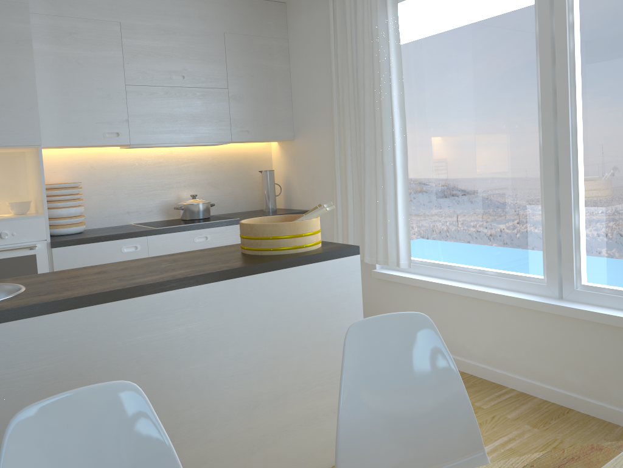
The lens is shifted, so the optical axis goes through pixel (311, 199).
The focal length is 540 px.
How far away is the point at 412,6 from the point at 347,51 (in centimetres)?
55

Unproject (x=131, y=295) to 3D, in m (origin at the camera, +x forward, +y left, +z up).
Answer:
(1.85, 0.62, -0.33)

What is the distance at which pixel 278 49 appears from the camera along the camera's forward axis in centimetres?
451

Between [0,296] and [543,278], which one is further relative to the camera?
[543,278]

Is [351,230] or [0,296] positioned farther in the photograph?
[351,230]

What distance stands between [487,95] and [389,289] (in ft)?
4.88

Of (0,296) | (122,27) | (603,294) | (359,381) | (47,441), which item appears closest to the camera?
(47,441)

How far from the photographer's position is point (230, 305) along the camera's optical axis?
2.07m

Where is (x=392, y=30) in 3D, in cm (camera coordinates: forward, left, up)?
(351, -53, 110)

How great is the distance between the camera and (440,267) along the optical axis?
3513 millimetres

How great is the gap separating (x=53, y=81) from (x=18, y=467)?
9.94 ft

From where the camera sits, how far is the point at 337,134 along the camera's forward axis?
4.05 metres

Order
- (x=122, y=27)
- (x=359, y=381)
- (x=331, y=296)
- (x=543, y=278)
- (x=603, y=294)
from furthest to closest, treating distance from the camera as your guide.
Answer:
(x=122, y=27)
(x=543, y=278)
(x=603, y=294)
(x=331, y=296)
(x=359, y=381)

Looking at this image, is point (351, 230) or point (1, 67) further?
point (351, 230)

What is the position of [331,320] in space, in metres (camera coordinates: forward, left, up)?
(2.36, -0.09, -0.53)

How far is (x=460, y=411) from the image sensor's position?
1.48 m

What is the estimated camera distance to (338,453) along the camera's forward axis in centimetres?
138

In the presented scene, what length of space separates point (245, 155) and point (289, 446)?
9.72 ft

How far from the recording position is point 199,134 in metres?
4.12

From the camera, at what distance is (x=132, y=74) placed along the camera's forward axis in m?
3.82

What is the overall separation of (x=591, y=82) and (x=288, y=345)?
193 centimetres

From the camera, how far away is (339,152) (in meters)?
4.05

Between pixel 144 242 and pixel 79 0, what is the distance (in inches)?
66.1
